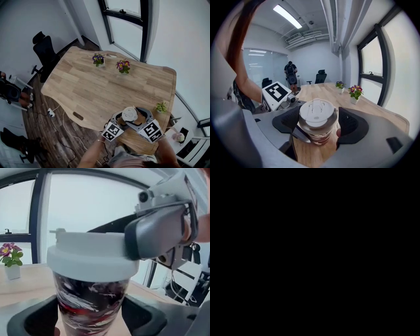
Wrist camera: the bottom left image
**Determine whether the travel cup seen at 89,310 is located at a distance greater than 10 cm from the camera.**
no

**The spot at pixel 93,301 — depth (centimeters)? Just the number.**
6

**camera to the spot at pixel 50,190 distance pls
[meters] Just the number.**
0.75

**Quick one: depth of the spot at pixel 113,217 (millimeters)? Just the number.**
1026

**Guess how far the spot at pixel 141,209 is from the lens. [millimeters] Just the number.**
141

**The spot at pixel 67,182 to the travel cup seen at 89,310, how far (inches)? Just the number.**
48

